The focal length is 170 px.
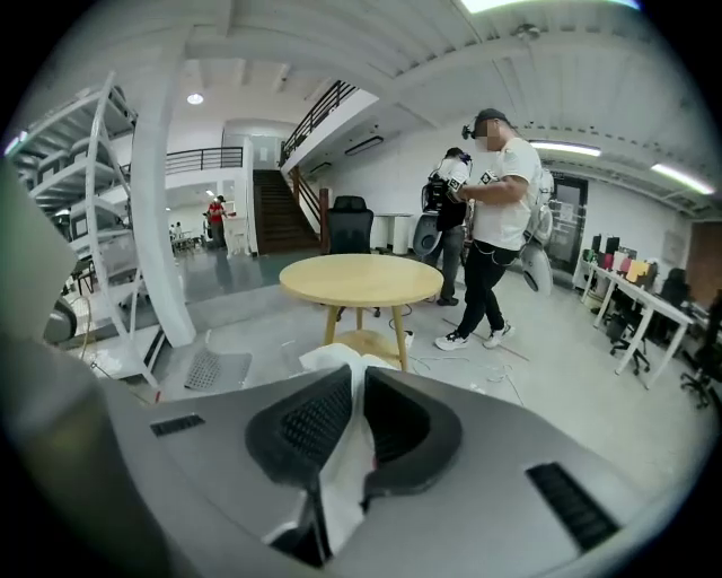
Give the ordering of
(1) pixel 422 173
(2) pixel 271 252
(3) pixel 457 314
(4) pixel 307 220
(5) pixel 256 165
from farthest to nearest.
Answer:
(5) pixel 256 165
(4) pixel 307 220
(2) pixel 271 252
(1) pixel 422 173
(3) pixel 457 314

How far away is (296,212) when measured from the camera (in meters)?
4.334

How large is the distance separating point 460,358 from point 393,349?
66.1 cm

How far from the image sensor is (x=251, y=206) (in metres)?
2.641

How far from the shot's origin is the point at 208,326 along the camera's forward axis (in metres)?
1.286

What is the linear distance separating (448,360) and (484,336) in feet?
1.761

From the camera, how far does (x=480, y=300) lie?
40.59 inches

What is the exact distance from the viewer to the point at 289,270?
596mm

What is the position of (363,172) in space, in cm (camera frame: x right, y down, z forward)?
(5.7, -290.1, 384.6)

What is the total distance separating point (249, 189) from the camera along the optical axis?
2.499 m

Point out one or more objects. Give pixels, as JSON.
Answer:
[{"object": "cloth", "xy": [336, 452]}]

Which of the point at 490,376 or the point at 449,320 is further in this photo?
the point at 449,320

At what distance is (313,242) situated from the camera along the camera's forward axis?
3.874m

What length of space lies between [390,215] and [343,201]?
172.7cm

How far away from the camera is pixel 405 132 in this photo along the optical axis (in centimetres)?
269.4

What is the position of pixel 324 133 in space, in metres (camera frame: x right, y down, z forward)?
(-0.772, -3.178, 2.801)

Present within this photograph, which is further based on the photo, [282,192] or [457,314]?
[282,192]

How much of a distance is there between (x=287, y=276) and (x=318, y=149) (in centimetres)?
440.0
